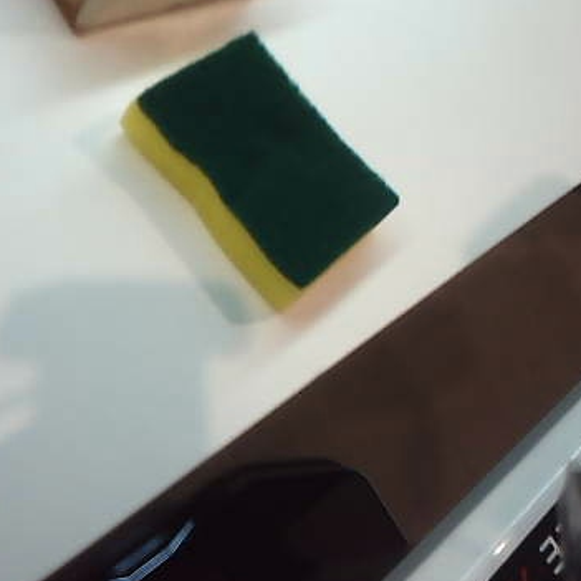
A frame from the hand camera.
Q: By how much should the gripper move forward to bring its tips level with the sponge at (278,187)?
A: 8.1 inches
Q: Within 2 inches, is the end effector aimed at the sponge at (278,187)?
A: No
